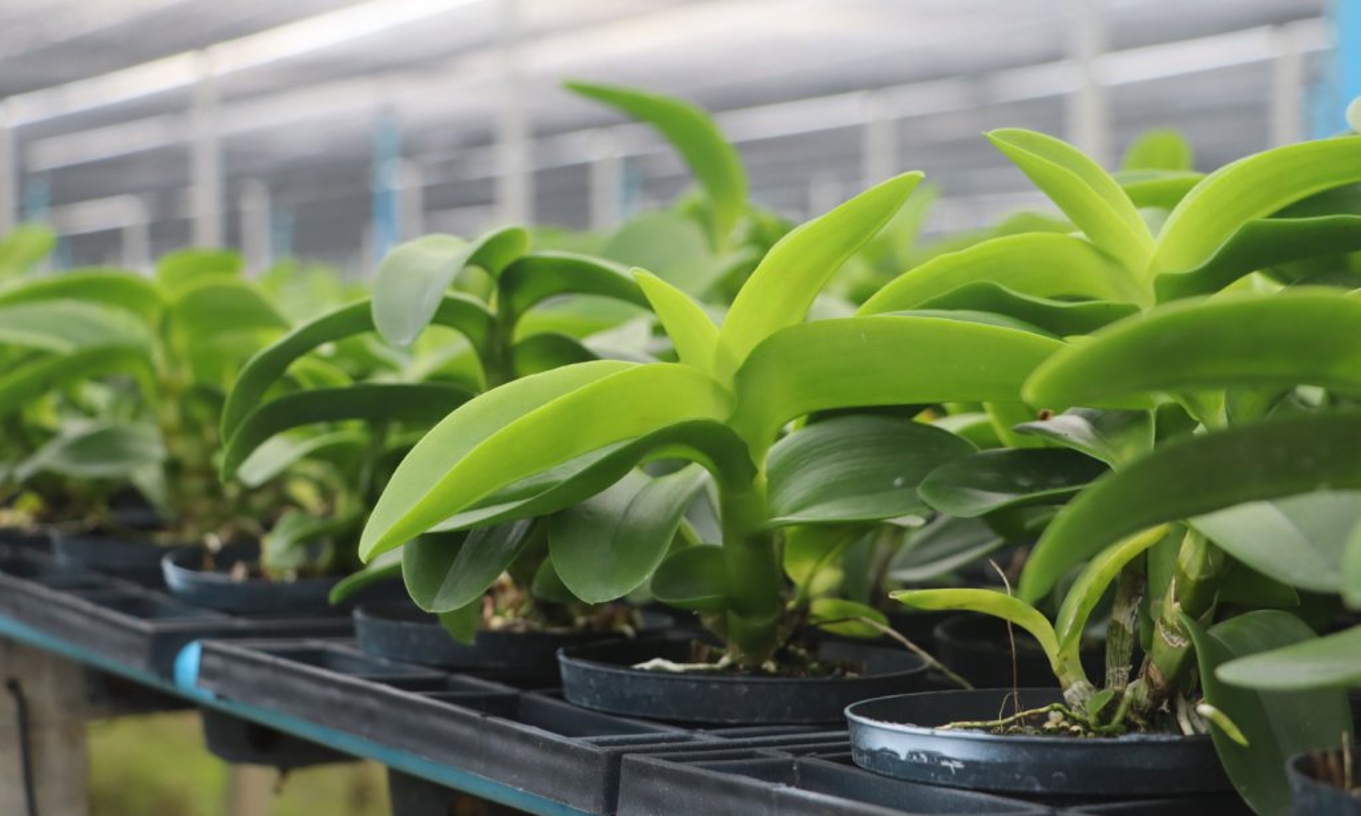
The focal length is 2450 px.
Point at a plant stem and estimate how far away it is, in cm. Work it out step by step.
Pixel: (750, 573)
Opposite edges: (743, 485), (755, 665)
Size in pixels = sqrt((755 - 743)**2 + (665 - 485)**2) = 180 px
Real size ~ 5.9 cm
Depth = focal length * real size / size in pixels = 2450 * 5.9 / 180 = 80.3 cm
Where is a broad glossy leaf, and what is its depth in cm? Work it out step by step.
Pixel: (532, 437)
Opposite edges: (370, 518), (698, 371)
Size in pixels = sqrt((698 - 370)**2 + (518 - 371)**2) = 359 px
Real size ~ 10.2 cm
Depth = focal length * real size / size in pixels = 2450 * 10.2 / 359 = 69.6 cm
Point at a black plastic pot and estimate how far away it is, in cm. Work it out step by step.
Pixel: (1024, 756)
Opposite edges: (852, 730), (1228, 780)
Size in pixels = sqrt((1228 - 852)**2 + (780 - 730)**2) = 379 px
Real size ~ 10.2 cm
Depth = focal length * real size / size in pixels = 2450 * 10.2 / 379 = 65.9 cm
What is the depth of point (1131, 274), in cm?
73.9
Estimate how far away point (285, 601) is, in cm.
110.3
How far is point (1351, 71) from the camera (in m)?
1.132
